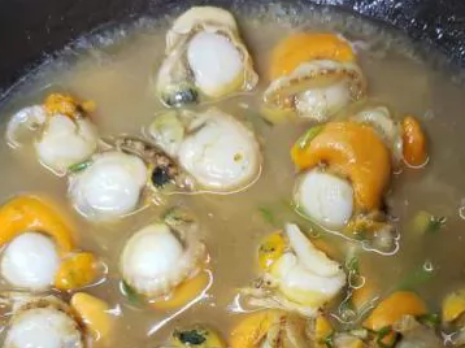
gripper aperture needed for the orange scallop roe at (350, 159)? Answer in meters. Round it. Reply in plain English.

Side to side, the width of the orange scallop roe at (350, 159) is about 0.02 m.

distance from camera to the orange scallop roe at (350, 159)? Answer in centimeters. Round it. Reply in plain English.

The range from the camera to the orange scallop roe at (350, 159) is 39 cm.

